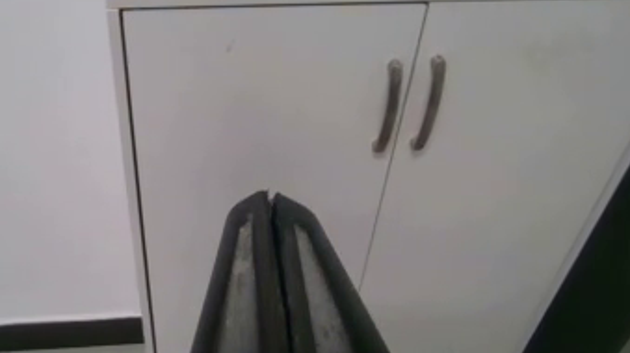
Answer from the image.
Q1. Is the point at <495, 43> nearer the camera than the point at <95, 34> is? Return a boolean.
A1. true

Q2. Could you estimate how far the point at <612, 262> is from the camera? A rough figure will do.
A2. ~905 mm

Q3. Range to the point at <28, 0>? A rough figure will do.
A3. ~697 mm

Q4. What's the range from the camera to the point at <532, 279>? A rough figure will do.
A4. ~775 mm

